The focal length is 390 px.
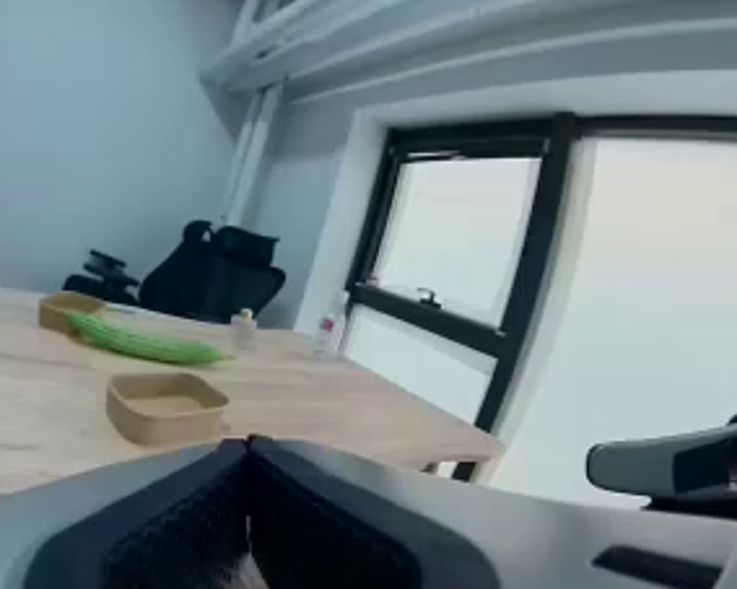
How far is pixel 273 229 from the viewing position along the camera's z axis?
2177mm

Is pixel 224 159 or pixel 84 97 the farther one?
pixel 224 159

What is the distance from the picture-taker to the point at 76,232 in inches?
73.32

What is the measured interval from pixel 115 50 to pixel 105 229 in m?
1.158

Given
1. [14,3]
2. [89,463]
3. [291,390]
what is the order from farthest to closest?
[14,3] → [291,390] → [89,463]

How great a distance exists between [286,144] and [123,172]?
1049 millimetres

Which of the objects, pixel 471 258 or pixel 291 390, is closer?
pixel 291 390

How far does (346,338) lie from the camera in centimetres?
208.9

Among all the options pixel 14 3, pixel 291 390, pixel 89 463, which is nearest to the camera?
pixel 89 463

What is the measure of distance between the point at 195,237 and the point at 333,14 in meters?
1.424

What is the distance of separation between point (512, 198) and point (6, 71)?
2.686m

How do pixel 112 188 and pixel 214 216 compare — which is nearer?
pixel 112 188

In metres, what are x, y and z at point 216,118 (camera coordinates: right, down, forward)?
(-0.974, -1.206, 2.351)

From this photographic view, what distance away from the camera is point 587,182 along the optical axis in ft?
4.793

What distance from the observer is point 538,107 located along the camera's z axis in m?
1.480

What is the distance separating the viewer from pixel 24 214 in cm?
161.7

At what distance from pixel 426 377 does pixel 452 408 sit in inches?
6.87

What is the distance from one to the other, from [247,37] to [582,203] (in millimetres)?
1694

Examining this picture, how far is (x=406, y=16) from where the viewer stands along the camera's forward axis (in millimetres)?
1331

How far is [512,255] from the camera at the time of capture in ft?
5.321

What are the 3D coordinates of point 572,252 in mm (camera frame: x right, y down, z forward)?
(753, -136, 1477)

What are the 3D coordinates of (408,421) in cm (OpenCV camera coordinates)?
(9.0, 26.4, 84.7)

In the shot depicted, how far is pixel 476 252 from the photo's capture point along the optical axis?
173.4 centimetres
